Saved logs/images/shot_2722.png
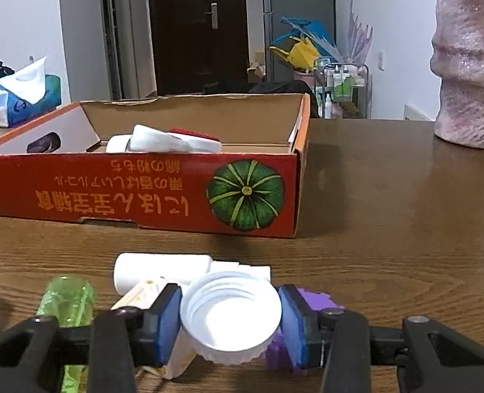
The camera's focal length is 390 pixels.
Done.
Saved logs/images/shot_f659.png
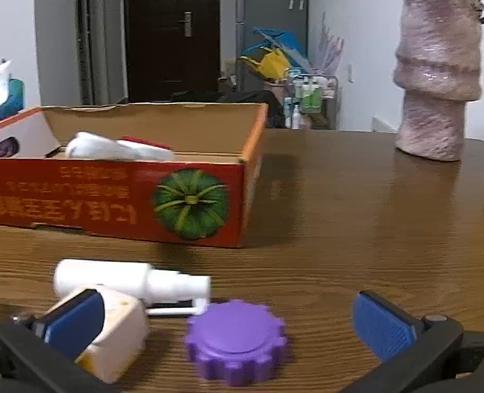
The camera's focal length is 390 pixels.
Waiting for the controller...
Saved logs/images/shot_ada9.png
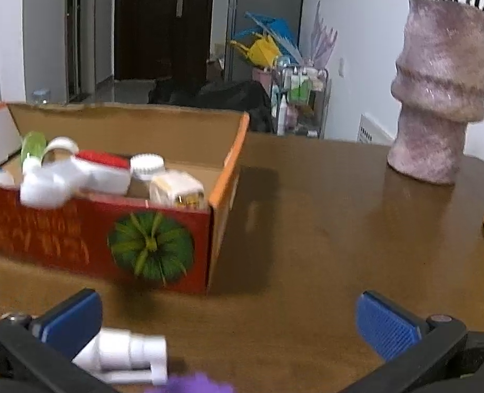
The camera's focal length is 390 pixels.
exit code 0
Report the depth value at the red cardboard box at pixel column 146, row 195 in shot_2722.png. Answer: The depth is 0.31 meters.
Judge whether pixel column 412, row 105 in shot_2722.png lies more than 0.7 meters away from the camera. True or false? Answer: True
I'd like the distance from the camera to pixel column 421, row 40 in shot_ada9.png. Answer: The camera is 0.42 meters from pixel column 421, row 40 in shot_ada9.png.
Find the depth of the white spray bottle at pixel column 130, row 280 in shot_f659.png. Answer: 0.22 meters.
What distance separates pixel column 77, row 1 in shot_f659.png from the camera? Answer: The camera is 3.16 meters from pixel column 77, row 1 in shot_f659.png.
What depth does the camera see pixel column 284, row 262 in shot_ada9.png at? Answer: Maybe 0.31 meters.
